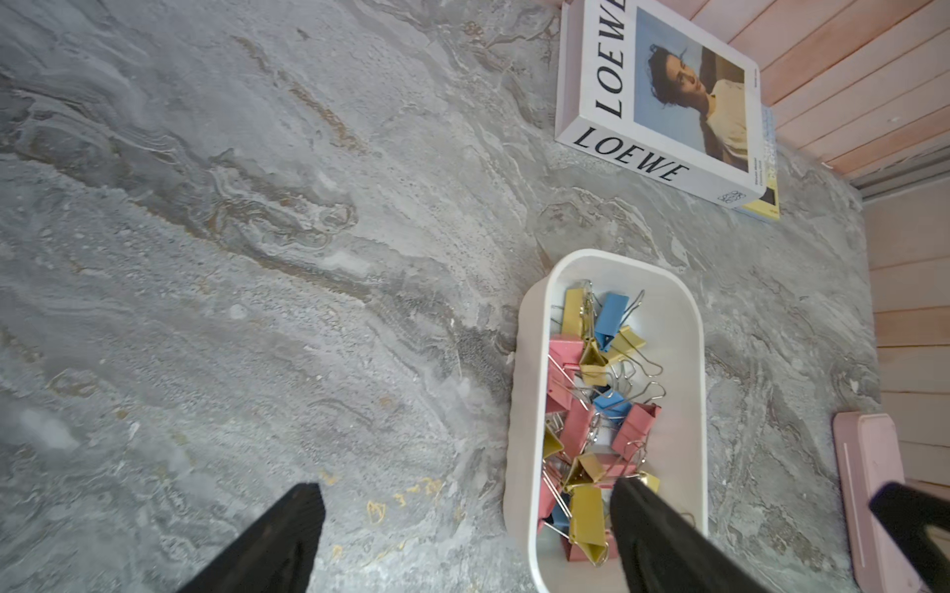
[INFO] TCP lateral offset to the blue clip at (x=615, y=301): 14 centimetres right
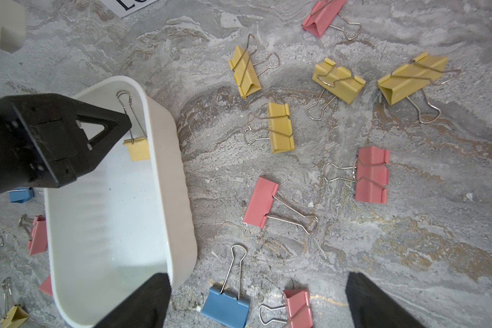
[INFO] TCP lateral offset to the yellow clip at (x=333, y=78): 8 centimetres right
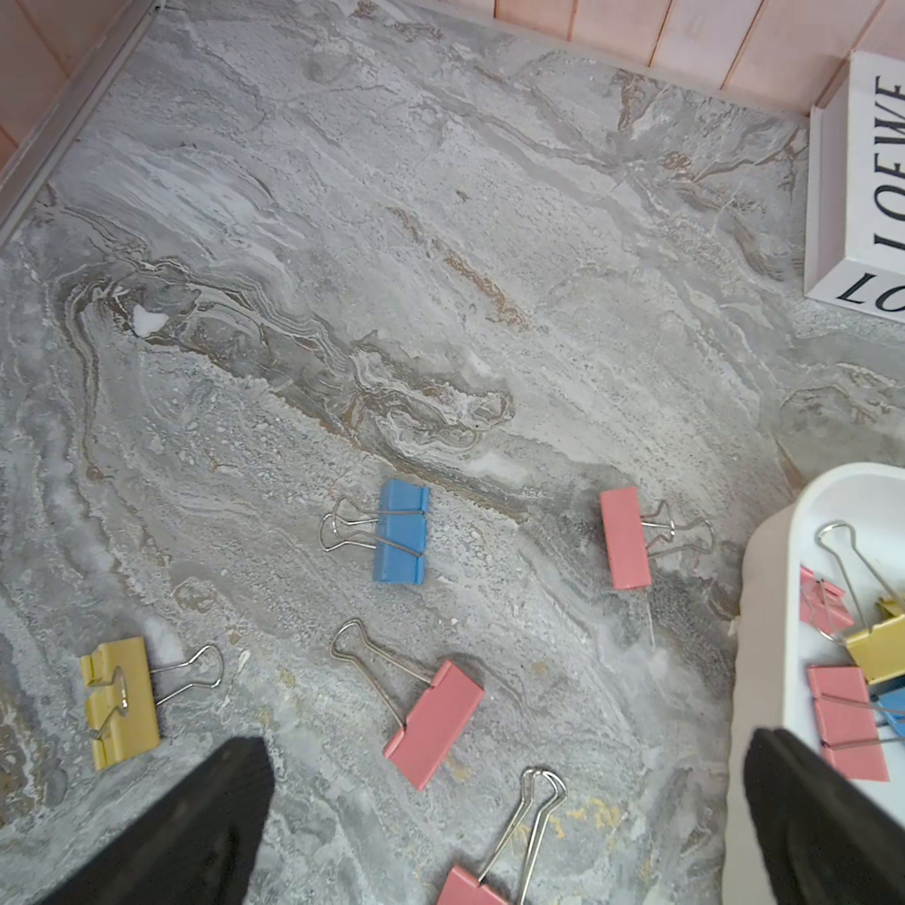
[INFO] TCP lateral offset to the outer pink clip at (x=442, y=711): 3 centimetres left
